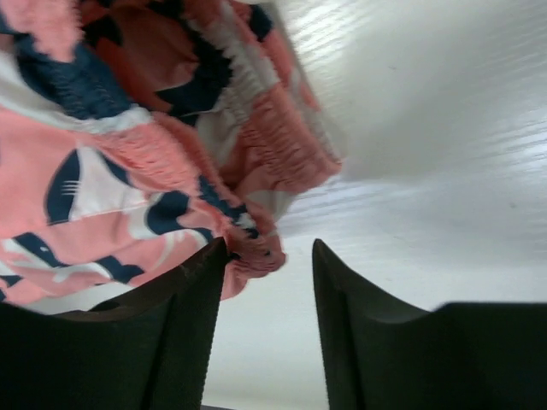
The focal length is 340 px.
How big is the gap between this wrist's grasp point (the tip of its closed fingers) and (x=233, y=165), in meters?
0.049

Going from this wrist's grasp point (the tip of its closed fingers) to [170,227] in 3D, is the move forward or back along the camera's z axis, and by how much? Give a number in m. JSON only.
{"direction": "forward", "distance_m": 0.026}

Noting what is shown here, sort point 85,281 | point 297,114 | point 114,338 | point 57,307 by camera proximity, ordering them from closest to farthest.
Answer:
point 114,338
point 297,114
point 85,281
point 57,307

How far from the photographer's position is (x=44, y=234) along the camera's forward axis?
0.209 m

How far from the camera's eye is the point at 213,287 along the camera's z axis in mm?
125

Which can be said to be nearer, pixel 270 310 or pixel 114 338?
pixel 114 338

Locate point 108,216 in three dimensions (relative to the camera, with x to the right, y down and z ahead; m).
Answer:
(-0.099, 0.008, 0.191)

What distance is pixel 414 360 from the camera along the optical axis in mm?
44

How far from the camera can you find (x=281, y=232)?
0.198 m

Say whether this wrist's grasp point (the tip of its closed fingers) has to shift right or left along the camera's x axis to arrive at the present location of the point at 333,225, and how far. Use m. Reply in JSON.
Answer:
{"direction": "right", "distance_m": 0.034}

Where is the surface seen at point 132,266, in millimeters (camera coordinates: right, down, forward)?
(-95, 40, 212)

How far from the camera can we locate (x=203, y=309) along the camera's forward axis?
0.111 metres

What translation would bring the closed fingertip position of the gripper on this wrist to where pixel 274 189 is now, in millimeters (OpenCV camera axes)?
(3, -26, 25)

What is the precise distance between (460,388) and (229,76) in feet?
0.503

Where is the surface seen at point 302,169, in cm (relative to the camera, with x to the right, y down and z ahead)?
(1.1, -1.6, 16.5)

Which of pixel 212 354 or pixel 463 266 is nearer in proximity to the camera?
pixel 463 266

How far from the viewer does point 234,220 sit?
131mm

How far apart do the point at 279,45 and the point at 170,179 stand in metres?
0.075

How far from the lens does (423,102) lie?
136 mm

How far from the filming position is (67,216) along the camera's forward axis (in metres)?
0.199

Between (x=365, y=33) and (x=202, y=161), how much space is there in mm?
81

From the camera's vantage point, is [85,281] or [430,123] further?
[85,281]

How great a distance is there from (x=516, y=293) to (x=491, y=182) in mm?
65

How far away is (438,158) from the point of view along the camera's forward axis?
0.145 m

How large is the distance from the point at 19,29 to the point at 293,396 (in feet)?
1.007

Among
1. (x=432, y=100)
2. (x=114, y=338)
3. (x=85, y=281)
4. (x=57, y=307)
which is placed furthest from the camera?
(x=57, y=307)

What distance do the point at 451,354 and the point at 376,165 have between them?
0.424 feet
